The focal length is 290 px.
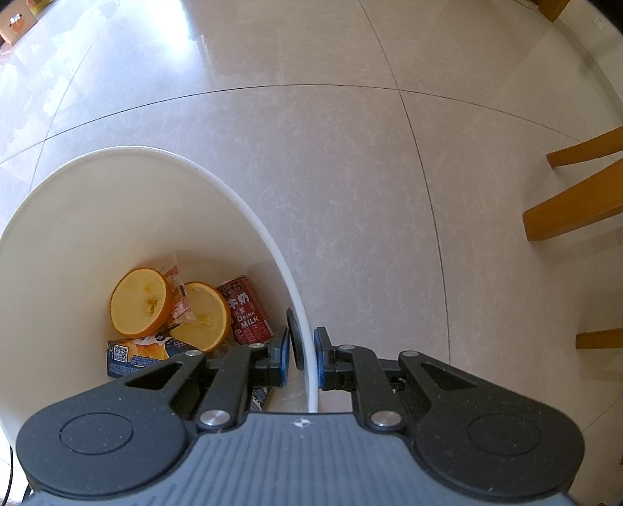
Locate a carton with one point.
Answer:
[136, 356]

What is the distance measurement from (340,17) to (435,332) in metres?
0.66

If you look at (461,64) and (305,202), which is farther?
(461,64)

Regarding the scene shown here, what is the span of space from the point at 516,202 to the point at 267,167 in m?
0.42

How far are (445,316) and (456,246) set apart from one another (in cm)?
10.2

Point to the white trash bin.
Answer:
(249, 210)

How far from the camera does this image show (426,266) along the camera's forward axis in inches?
14.60

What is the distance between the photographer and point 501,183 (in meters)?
0.41

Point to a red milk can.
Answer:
[247, 311]

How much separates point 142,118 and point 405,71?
485 millimetres

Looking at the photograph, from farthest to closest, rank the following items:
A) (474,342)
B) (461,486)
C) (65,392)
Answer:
1. (474,342)
2. (65,392)
3. (461,486)

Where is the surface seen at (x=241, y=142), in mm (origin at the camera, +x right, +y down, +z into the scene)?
(-89, -183, 393)

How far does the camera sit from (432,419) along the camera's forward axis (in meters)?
0.06

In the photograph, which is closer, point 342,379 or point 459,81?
point 342,379

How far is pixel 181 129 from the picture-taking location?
0.39 meters

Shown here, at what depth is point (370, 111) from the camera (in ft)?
1.36

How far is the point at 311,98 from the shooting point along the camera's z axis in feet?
1.36

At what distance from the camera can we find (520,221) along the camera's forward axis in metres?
0.40

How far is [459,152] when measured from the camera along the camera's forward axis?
0.41m

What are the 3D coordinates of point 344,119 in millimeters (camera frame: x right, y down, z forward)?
(63, -230, 409)
